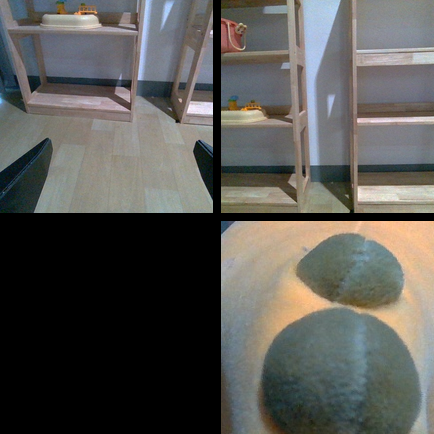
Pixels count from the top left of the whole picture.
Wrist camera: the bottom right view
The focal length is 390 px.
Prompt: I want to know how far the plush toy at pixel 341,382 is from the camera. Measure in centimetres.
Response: The plush toy at pixel 341,382 sits about 5.6 cm away.

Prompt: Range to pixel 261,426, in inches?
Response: The camera is 2.4 in from pixel 261,426.

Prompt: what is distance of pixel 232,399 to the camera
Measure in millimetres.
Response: It's 67 mm away.

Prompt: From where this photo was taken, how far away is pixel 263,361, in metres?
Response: Estimated at 0.063 m.

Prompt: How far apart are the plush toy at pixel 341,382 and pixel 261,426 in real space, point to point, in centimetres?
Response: It comes to 1.6 cm.

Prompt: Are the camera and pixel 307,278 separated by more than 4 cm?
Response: yes

